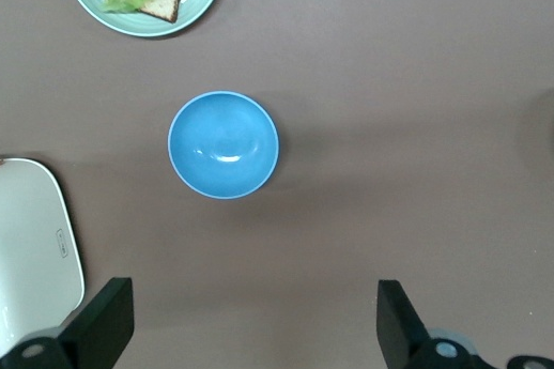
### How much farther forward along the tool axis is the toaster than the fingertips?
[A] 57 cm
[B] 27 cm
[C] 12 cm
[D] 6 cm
B

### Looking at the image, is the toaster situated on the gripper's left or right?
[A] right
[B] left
B

